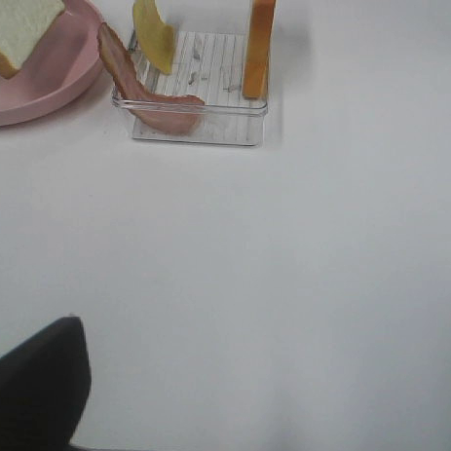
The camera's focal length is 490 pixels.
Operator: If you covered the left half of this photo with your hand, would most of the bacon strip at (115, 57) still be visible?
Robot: No.
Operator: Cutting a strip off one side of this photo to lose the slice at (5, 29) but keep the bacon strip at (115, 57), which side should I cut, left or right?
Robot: Left.
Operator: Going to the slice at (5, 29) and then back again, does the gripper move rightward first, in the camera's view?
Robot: No.
